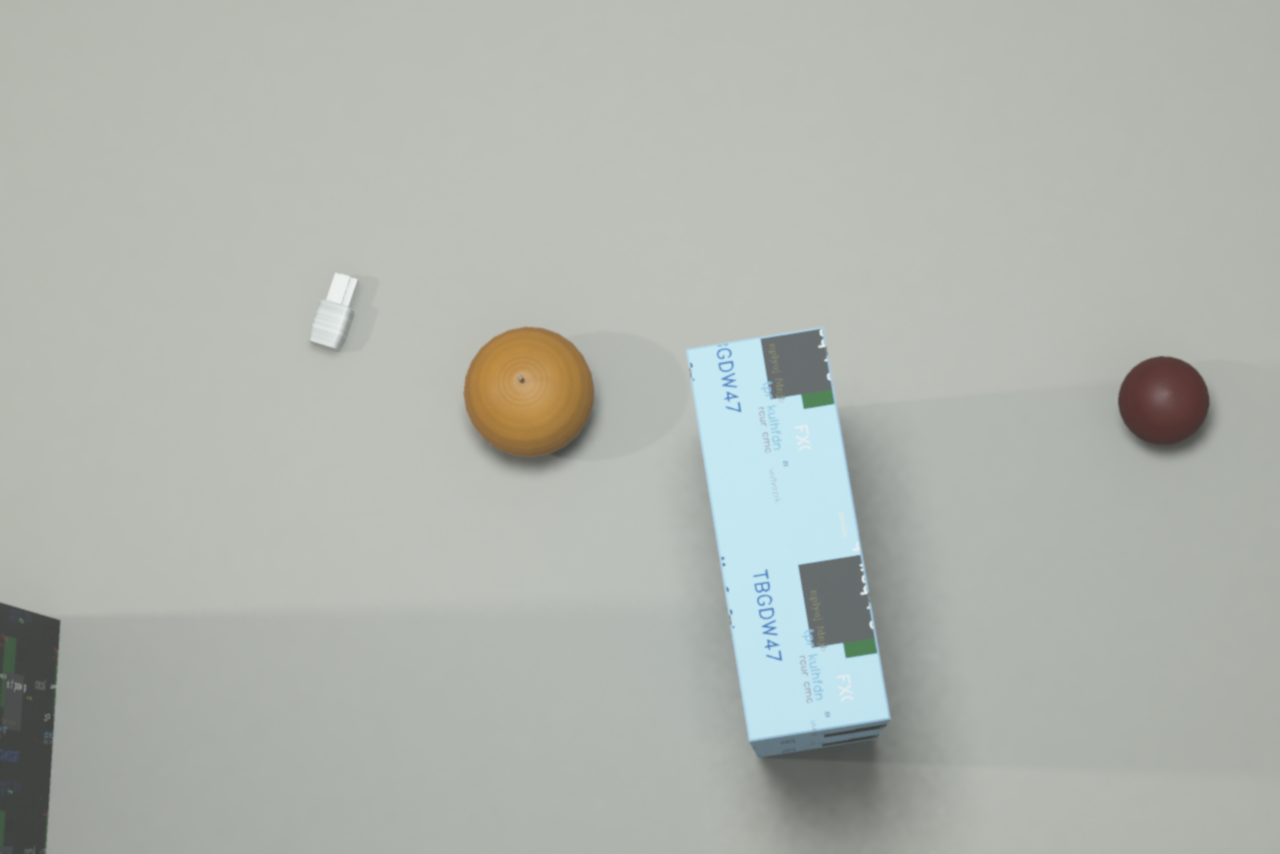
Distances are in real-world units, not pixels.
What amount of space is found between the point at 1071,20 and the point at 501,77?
289 mm

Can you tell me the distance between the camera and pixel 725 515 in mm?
1000

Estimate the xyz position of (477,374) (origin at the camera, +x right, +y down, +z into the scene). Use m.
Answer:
(-0.078, -0.025, 1.168)

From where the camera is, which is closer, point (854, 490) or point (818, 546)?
point (818, 546)

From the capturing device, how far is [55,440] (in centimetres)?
122.7

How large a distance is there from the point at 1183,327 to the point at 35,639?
57.6 centimetres

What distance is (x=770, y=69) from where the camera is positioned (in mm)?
1235

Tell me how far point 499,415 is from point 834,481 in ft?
0.718

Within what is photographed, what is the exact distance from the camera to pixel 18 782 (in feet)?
3.770

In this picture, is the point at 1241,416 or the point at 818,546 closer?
the point at 818,546

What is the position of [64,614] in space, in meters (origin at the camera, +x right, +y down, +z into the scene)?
(-0.285, 0.093, 1.212)

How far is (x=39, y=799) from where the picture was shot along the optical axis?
3.875 feet

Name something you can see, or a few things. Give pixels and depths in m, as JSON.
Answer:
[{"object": "box", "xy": [788, 543], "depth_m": 0.997}, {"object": "plug", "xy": [334, 314], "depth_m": 1.214}]

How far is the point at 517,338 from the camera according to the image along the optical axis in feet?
3.834

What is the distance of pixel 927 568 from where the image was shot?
1.188 m

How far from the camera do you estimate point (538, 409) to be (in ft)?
3.797

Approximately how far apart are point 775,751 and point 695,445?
16.2cm
